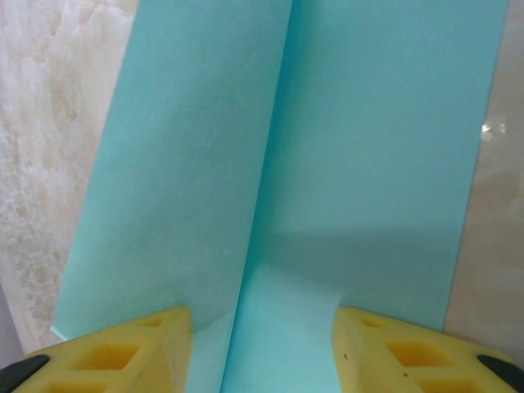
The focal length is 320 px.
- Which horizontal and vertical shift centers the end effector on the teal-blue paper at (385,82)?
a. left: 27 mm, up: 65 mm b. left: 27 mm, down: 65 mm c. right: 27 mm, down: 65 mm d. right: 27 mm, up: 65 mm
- d.
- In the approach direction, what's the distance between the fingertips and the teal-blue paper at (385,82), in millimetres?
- 6 mm
